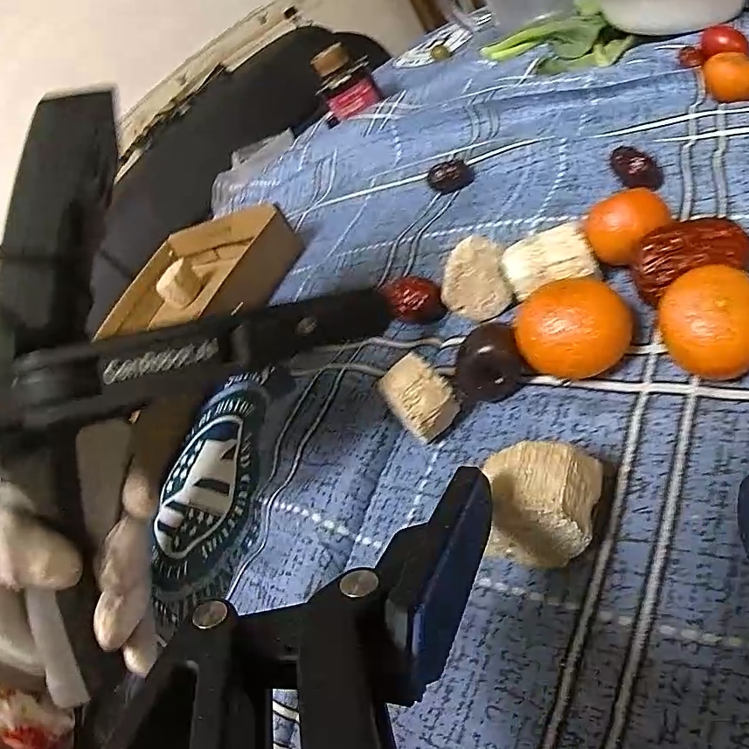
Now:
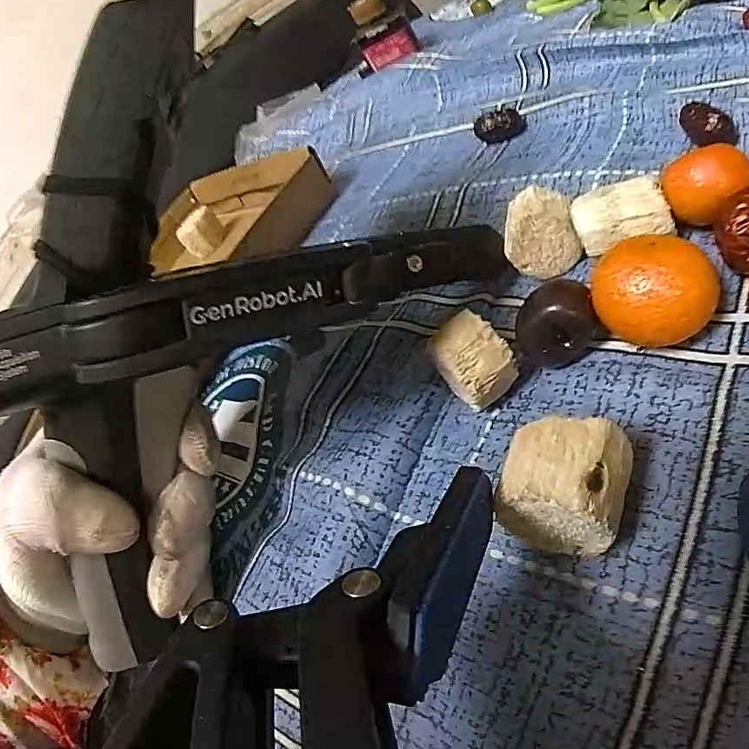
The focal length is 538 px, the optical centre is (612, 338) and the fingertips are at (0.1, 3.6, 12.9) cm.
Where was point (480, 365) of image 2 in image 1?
[422, 402]
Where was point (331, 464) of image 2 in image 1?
[300, 494]
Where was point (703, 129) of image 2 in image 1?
[628, 173]
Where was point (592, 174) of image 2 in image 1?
[529, 221]
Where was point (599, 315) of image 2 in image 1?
[522, 354]
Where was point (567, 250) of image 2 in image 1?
[498, 295]
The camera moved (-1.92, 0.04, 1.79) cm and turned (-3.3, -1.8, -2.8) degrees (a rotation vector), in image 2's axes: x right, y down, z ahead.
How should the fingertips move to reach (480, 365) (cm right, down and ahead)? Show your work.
Match in image 1: (422, 402)
Lens distortion: too large to triangulate
Depth by eye ≈ 15.3 cm
Right of the camera = (x - centre x) · depth / focal length = (480 - 612) · 15.3 / 538 = -3.8 cm
Down from the camera = (y - centre y) · depth / focal length = (365 - 338) · 15.3 / 538 = 0.8 cm
Offset = (right, down, depth) - fingertips = (-3.8, 0.8, 15.3) - (0.1, 3.6, 12.9) = (-3.9, -2.8, 2.4) cm
Is that point where the fingertips would close? no
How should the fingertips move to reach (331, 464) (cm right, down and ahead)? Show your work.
Match in image 1: (300, 494)
Lens distortion: too large to triangulate
Depth by eye ≈ 16.7 cm
Right of the camera ≈ -9.9 cm
Down from the camera ≈ 4.4 cm
Offset = (right, down, depth) - fingertips = (-9.9, 4.4, 16.7) - (0.1, 3.6, 12.9) = (-10.0, 0.8, 3.8) cm
Is that point where the fingertips would close? no
